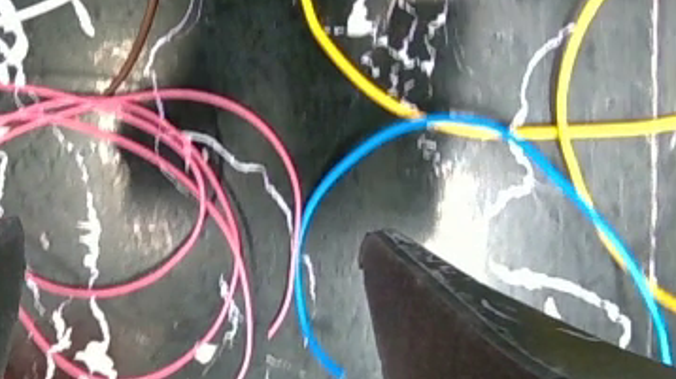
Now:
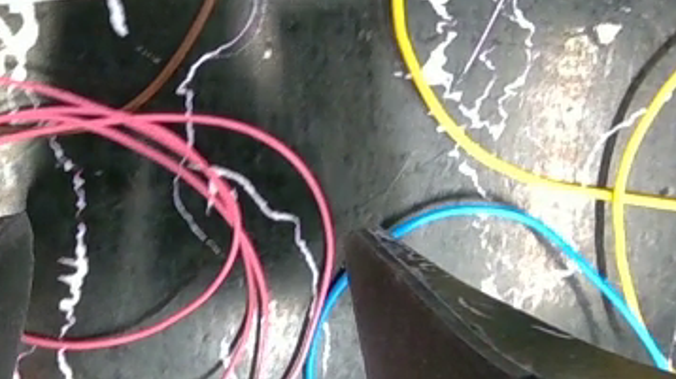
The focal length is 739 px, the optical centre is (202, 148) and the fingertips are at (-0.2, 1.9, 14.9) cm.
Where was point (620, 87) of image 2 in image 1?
[542, 8]
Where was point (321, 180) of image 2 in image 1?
[277, 130]
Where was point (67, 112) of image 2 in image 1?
[61, 103]
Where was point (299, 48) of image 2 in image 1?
[236, 21]
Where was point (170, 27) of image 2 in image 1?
[127, 22]
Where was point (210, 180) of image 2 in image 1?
[183, 144]
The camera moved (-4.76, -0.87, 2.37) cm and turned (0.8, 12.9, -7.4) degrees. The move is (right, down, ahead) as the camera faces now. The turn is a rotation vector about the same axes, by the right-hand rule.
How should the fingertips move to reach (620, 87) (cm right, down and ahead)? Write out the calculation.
Same point in image 1: (542, 8)
Lens distortion: small
Corrected for the turn = (542, 8) rotated by (-0.8, -12.9, 7.4) degrees = (369, 60)
Parallax in x = 369 - 620 = -251 px
Pixels from centre = 369 - 202 = 167 px
Depth = (focal length * move right - pixels from centre * move ahead) / parallax = (739 * (-4.76) - 167 * 2.37) / (-251) = (-3517.64 - 395.79) / (-251) = -3913.43 / (-251) = 15.6 cm
Right of the camera = (x - centre x) * depth / focal length = (620 - 202) * 15.6 / 739 = 8.8 cm
Down from the camera = (y - centre y) * depth / focal length = (87 - 148) * 15.6 / 739 = -1.3 cm
Offset = (right, down, depth) - fingertips = (8.8, -1.3, 15.6) - (-0.2, 1.9, 14.9) = (9.0, -3.2, 0.7) cm
If I closed now, would that point be between the fingertips? no
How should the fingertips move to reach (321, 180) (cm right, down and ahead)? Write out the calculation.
Same point in image 1: (277, 130)
Lens distortion: small
Corrected for the turn = (277, 130) rotated by (-0.8, -12.9, 7.4) degrees = (111, 139)
Parallax in x = 111 - 321 = -210 px
Pixels from centre = 111 - 202 = -91 px
Depth = (focal length * move right - pixels from centre * move ahead) / parallax = (739 * (-4.76) - (-91) * 2.37) / (-210) = (-3517.64 - (-215.67)) / (-210) = -3301.97 / (-210) = 15.7 cm
Right of the camera = (x - centre x) * depth / focal length = (321 - 202) * 15.7 / 739 = 2.5 cm
Down from the camera = (y - centre y) * depth / focal length = (180 - 148) * 15.7 / 739 = 0.7 cm
Offset = (right, down, depth) - fingertips = (2.5, 0.7, 15.7) - (-0.2, 1.9, 14.9) = (2.7, -1.2, 0.8) cm
If I closed now, would that point be between the fingertips? maybe
